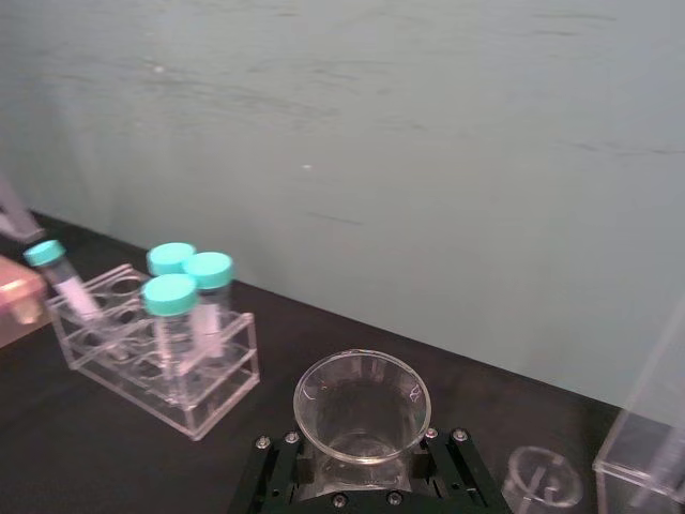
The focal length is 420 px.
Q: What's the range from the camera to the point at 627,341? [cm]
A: 59.7
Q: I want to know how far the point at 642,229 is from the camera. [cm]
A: 52.1
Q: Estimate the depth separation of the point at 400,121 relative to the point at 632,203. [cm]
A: 10.9
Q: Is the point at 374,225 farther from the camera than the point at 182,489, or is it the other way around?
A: point at 374,225
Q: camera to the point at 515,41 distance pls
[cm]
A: 50.3
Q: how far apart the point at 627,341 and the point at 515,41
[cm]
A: 43.9
